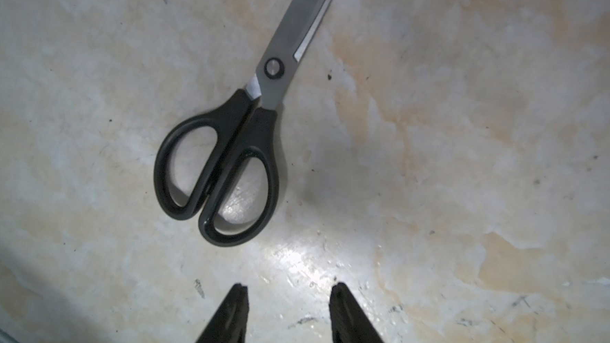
Aligning the TCP with the black-handled scissors at pixel column 242, row 122 requires a shift to the left.
The TCP, moving up or down in the tool frame to center on the black-handled scissors at pixel column 242, row 122, needs to go two inches up.
Looking through the camera, the black-handled scissors at pixel column 242, row 122 is about five inches away.
